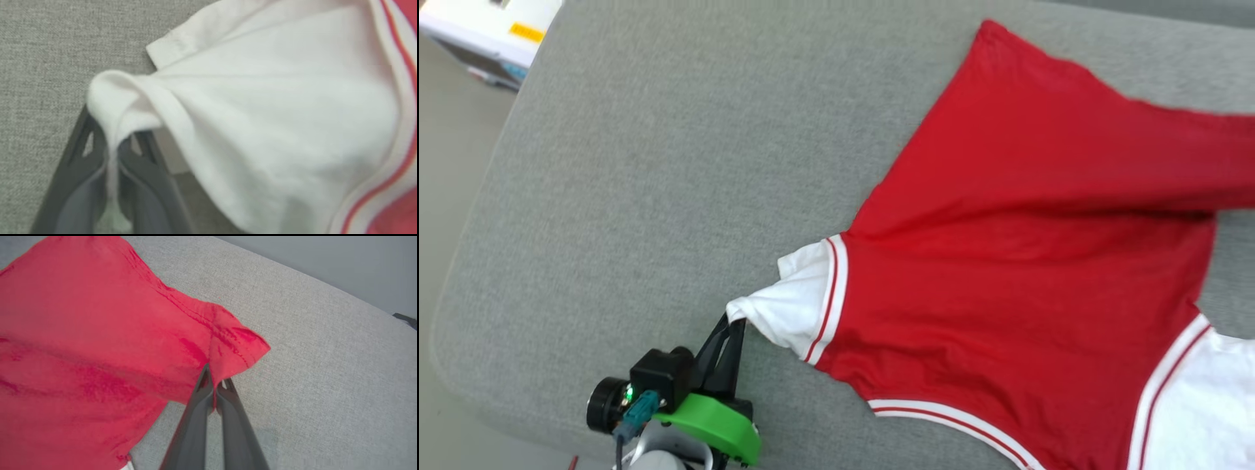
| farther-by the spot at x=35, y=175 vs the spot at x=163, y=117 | 1.1 in |
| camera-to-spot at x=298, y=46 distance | 5.0 in |
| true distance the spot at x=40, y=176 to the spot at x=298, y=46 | 3.7 in |
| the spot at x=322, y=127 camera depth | 4.4 in |
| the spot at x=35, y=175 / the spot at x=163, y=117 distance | 2.3 in |
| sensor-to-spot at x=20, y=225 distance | 4.5 in |
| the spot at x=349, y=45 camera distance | 5.0 in |
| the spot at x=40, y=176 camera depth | 4.8 in |
